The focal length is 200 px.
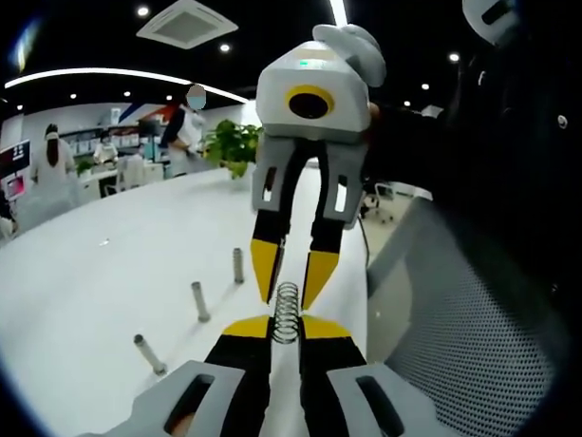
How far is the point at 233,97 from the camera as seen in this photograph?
4355 mm

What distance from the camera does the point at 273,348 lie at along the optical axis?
0.620 feet

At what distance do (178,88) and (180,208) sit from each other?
4.93 meters

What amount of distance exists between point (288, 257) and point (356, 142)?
0.920 feet

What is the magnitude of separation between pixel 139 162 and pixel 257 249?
3102 mm

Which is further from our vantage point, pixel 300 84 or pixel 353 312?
pixel 353 312

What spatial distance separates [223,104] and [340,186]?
5671 mm

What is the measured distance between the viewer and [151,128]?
3058mm

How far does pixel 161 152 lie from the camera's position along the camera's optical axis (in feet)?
11.32

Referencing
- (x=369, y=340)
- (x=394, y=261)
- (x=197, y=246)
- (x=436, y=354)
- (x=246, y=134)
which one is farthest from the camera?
(x=246, y=134)

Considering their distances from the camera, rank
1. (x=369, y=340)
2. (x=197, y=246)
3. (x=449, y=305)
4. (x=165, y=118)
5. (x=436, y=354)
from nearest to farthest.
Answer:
(x=436, y=354)
(x=449, y=305)
(x=369, y=340)
(x=197, y=246)
(x=165, y=118)

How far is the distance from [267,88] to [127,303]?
319mm

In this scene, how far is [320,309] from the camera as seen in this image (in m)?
0.25

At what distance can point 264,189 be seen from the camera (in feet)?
0.49

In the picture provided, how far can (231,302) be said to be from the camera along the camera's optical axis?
25.3cm

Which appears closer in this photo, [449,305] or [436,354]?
[436,354]

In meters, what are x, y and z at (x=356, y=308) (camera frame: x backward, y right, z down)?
(-0.255, 0.093, 0.127)

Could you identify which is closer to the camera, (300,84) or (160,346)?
(300,84)

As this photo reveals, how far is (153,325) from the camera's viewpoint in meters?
0.18

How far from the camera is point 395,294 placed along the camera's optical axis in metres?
0.25

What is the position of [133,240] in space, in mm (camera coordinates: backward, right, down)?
(-377, -383, 53)

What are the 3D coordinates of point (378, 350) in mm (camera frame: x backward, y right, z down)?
(-198, 111, 166)

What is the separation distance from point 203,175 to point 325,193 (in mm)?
1419
